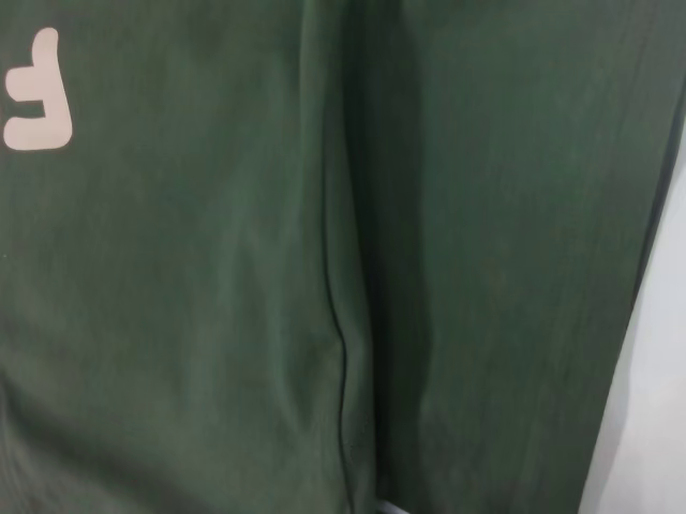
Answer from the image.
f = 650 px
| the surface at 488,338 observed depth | 20.7cm |
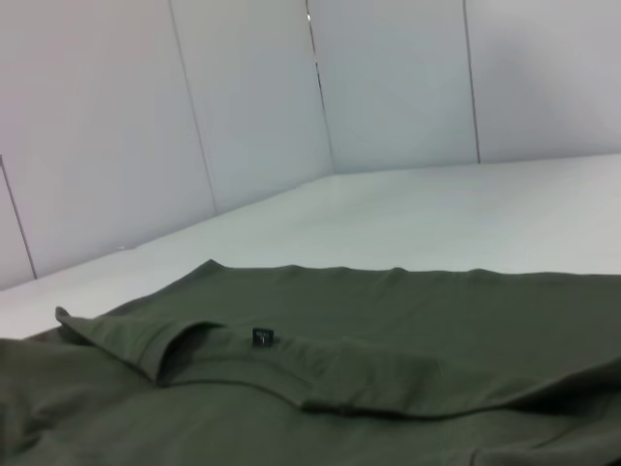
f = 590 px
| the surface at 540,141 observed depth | 112.3cm |
